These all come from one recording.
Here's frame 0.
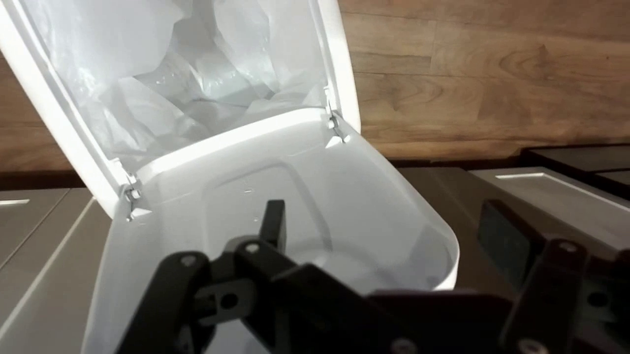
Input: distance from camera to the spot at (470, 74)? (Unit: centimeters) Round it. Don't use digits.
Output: One hundred thirteen centimetres
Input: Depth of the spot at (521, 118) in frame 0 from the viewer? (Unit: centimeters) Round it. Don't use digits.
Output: One hundred twenty-five centimetres
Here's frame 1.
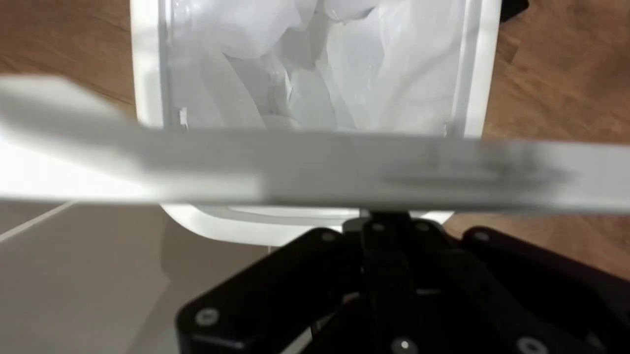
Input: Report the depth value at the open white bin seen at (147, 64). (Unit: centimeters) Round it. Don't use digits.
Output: Thirty centimetres
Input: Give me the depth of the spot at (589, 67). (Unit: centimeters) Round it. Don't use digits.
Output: Ninety-eight centimetres
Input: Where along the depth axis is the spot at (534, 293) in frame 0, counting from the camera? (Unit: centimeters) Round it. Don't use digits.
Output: Nine centimetres
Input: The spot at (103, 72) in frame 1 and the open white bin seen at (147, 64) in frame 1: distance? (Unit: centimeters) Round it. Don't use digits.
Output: Sixty-four centimetres
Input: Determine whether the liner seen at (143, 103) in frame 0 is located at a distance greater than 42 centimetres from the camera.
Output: Yes
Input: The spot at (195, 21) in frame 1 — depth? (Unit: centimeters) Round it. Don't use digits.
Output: Thirty-five centimetres
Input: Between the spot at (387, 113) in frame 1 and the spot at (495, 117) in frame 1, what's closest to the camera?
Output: The spot at (387, 113) in frame 1
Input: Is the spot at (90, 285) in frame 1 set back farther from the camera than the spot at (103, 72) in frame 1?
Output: No
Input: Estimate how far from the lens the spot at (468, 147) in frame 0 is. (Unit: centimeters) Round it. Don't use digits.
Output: One hundred twenty-three centimetres
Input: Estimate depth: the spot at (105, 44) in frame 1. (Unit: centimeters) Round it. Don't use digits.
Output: Eighty-one centimetres
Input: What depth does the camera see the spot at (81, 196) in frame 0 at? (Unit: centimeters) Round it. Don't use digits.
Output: Seventy-six centimetres
